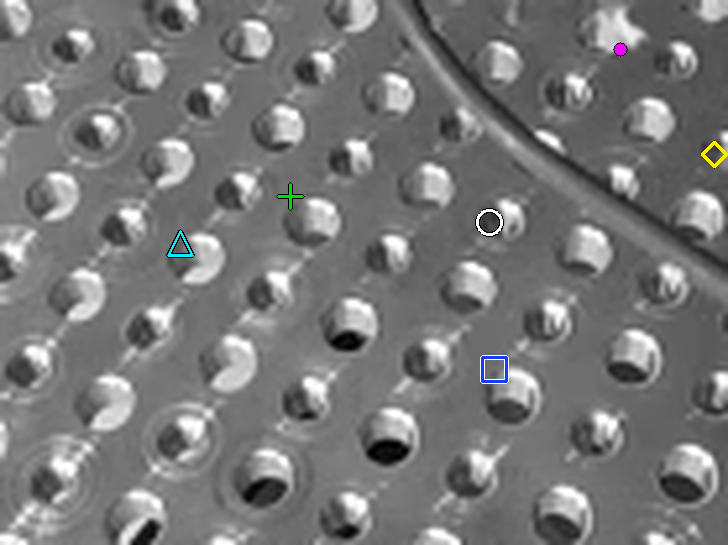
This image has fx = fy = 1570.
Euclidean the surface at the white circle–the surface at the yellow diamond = 4 cm
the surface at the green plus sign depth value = 26 cm
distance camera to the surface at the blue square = 25 cm
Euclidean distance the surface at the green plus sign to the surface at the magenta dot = 6 cm
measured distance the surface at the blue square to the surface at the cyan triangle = 6 cm
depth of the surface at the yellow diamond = 27 cm
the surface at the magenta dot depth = 28 cm
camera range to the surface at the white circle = 26 cm
